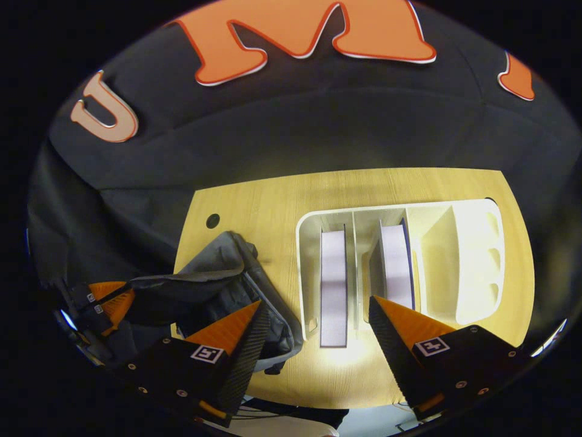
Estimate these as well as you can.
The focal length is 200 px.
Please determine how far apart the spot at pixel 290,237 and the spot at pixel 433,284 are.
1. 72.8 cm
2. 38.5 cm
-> 2. 38.5 cm
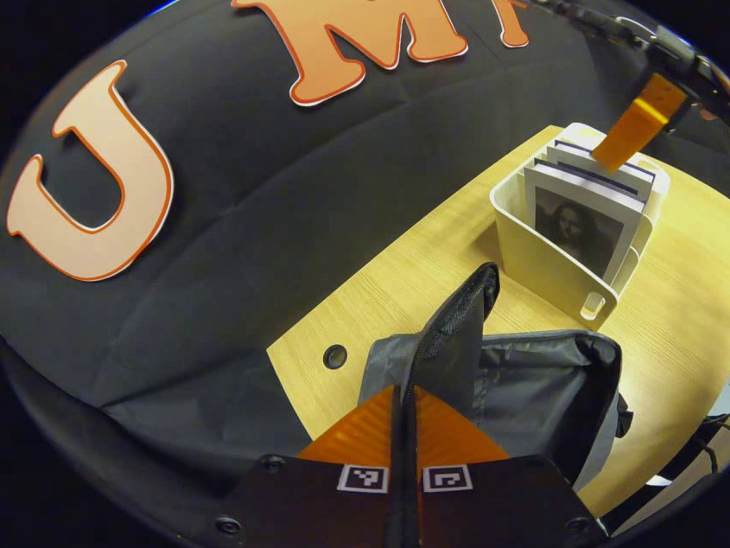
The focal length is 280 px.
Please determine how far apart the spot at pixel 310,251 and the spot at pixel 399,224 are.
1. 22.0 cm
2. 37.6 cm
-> 1. 22.0 cm
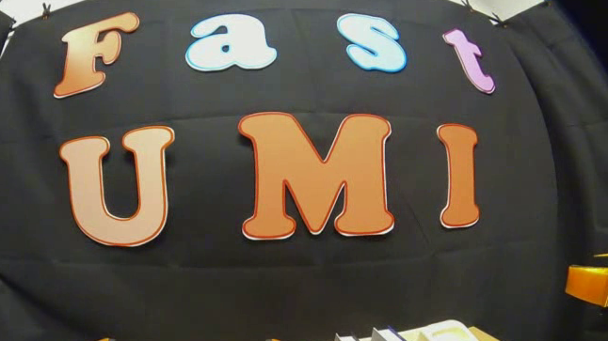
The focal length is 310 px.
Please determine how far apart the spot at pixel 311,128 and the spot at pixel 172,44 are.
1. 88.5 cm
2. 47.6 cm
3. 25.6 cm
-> 2. 47.6 cm
